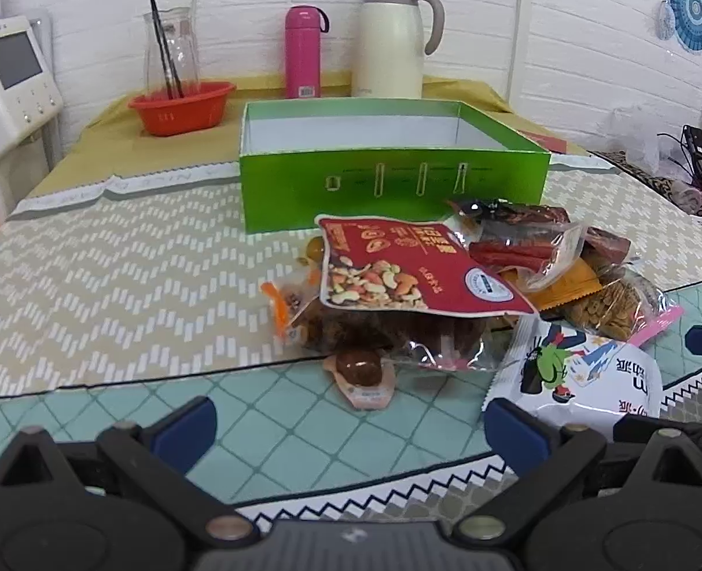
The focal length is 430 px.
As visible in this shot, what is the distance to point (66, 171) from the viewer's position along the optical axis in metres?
0.506

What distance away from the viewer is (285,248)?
33.2cm

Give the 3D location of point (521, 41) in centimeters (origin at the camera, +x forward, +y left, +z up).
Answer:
(79.2, -37.3, 54.4)

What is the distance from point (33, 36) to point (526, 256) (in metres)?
0.869

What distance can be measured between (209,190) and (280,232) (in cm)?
13.0

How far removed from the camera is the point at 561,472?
0.236 feet

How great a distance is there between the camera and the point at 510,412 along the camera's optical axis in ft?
0.374

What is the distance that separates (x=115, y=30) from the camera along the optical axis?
60.8 centimetres

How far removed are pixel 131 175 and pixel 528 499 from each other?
532mm

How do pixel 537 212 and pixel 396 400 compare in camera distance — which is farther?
pixel 537 212

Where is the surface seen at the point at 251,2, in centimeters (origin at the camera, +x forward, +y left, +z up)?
(65.2, 18.4, 51.9)

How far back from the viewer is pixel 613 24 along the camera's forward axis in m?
0.791

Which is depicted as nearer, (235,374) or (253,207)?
(235,374)

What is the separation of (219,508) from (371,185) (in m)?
0.306

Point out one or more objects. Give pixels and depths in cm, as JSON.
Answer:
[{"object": "table", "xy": [84, 282], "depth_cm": 29.0}, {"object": "small brown sweet", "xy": [361, 372], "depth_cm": 21.7}, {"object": "white packet", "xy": [584, 381], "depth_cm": 19.4}, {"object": "green box", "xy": [394, 179], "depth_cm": 34.3}, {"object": "orange basin", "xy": [183, 105], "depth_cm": 57.6}, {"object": "red nut pouch", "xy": [405, 273], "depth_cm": 22.3}]

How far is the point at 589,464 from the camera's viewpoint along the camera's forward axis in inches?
2.93

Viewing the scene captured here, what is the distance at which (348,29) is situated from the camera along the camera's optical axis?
0.725 metres

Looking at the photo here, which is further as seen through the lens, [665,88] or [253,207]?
[665,88]
